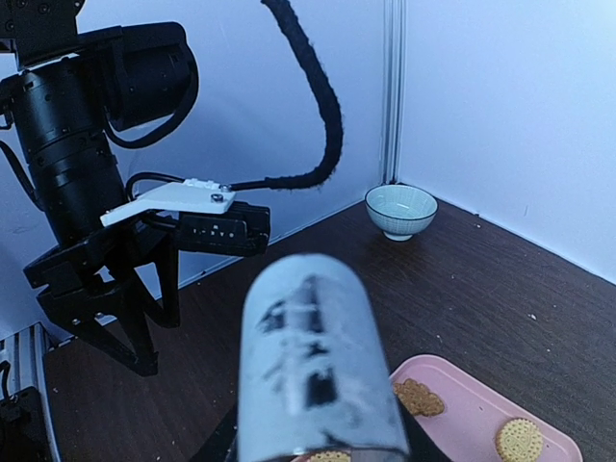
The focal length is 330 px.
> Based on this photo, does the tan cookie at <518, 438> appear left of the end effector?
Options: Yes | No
No
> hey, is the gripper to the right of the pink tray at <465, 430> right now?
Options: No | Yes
No
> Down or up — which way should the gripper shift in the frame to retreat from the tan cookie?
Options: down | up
up
